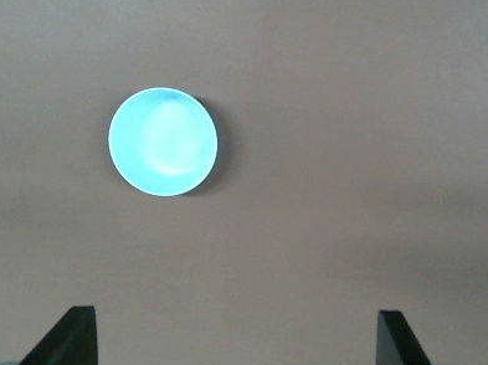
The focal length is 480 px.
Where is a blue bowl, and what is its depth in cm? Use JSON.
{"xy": [163, 134], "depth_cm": 55.8}
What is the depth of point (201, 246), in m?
0.584
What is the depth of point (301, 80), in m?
0.549
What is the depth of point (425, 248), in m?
0.568
